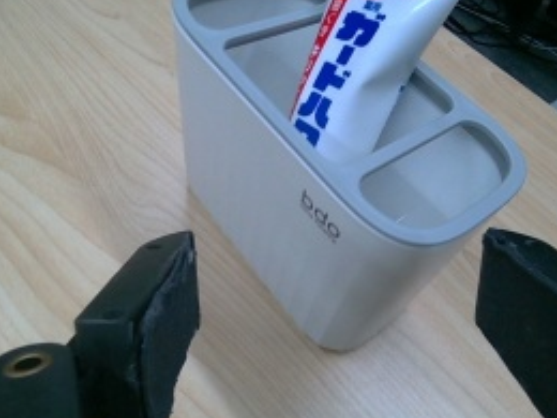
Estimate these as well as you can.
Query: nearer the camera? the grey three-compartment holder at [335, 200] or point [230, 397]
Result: the grey three-compartment holder at [335, 200]
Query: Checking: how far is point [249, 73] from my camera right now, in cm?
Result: 20.3 centimetres
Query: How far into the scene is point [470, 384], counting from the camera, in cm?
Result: 23.3 centimetres
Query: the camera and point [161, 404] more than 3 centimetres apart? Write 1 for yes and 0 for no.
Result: 1
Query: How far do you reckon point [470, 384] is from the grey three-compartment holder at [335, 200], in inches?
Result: 5.9 inches
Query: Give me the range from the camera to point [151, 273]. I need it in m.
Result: 0.080 metres
